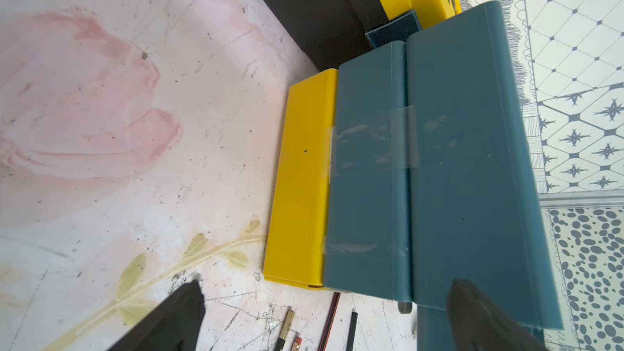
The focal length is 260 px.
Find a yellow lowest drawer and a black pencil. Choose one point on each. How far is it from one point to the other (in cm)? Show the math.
Yellow lowest drawer: at (293, 264), depth ≈ 23.5 cm
Black pencil: at (353, 323), depth ≈ 36.6 cm
Gap across the image ≈ 14.6 cm
Depth gap = 36.6 - 23.5 = 13.1 cm
Straight-line distance = sqrt(gap across the image^2 + depth gap^2) = sqrt(14.6^2 + 13.1^2) = 19.6 cm
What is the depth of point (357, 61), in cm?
26.4
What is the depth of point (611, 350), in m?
0.57
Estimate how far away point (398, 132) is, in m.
0.21
